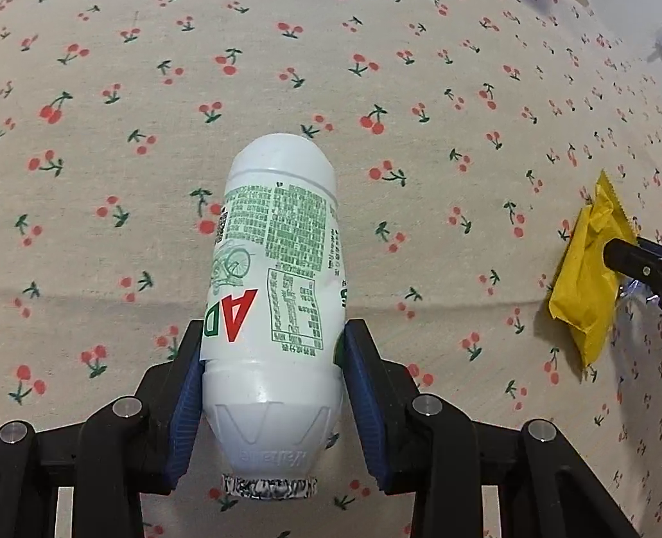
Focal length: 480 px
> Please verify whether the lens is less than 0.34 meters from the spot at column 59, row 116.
Yes
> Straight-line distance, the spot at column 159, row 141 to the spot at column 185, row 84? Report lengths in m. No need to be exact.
0.03 meters
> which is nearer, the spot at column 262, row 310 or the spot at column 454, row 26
The spot at column 262, row 310
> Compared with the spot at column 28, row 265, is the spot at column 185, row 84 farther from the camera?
Yes
